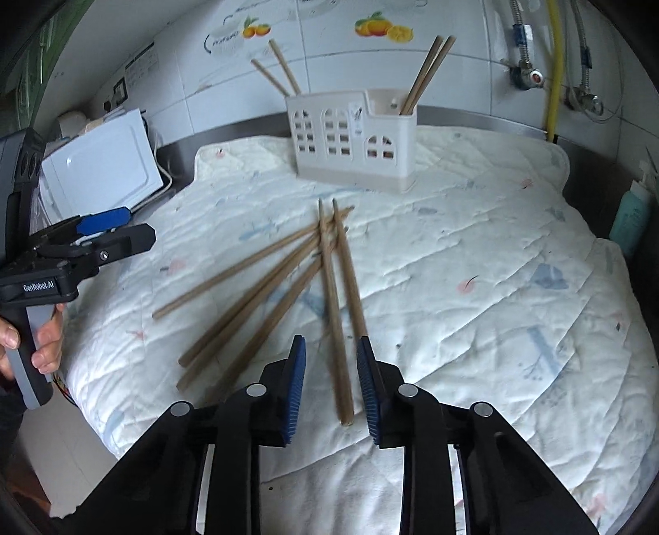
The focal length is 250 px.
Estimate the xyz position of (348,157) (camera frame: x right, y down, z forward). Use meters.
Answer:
(0.028, -0.171, 0.323)

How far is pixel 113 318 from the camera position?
0.20m

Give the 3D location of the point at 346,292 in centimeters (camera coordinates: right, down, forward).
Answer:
(1.3, 0.9, 19.2)

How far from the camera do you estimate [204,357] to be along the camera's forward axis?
160mm

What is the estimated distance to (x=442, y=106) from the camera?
1.086 ft

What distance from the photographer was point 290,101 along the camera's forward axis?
31.1 cm

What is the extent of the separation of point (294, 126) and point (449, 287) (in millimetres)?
326

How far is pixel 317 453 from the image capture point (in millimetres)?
109

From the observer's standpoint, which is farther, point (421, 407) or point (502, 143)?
point (502, 143)

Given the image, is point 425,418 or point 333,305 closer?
point 425,418

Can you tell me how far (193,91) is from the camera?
41.7cm

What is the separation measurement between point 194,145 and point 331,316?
0.61 m

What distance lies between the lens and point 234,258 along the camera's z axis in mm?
247

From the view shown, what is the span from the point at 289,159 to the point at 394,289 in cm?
37.8

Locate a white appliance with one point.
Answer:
[103, 168]

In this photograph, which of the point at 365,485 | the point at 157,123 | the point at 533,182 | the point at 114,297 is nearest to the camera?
the point at 365,485

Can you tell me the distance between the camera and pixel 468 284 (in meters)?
0.18

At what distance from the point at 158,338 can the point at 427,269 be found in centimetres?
23.7
